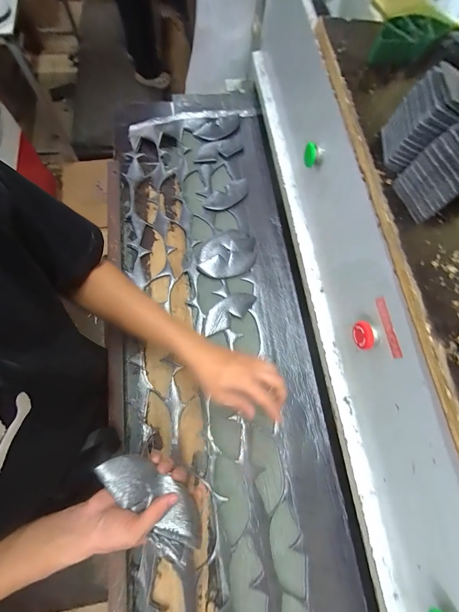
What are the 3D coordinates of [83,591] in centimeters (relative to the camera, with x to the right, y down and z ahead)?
(-64.6, 126.4, 120.0)

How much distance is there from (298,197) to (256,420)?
48.2 centimetres

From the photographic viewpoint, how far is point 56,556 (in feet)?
1.011

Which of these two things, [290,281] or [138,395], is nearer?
[138,395]

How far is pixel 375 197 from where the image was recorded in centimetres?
34.9

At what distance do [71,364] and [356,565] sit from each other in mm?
578

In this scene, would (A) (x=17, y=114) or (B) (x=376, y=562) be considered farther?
(A) (x=17, y=114)

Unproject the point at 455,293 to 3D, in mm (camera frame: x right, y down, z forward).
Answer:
(253, -14, 304)

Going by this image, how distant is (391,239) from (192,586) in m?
0.628

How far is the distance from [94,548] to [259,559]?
307 mm

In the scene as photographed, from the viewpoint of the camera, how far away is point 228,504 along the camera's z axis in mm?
491

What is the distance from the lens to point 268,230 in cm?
69.7

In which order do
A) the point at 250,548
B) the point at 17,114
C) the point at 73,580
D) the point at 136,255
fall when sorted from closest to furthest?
the point at 250,548 → the point at 136,255 → the point at 73,580 → the point at 17,114

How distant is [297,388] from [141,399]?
12.51 inches

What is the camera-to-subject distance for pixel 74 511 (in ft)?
1.118

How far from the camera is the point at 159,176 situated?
0.738m

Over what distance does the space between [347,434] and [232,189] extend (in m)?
0.619

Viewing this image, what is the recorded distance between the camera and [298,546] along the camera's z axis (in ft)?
1.579

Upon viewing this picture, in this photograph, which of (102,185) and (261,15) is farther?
(102,185)

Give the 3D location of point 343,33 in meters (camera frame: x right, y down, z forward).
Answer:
(0.216, -0.515, 0.512)

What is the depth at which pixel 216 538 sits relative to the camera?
47.7 cm

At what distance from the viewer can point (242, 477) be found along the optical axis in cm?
50.5

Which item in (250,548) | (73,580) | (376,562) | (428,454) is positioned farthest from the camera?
(73,580)
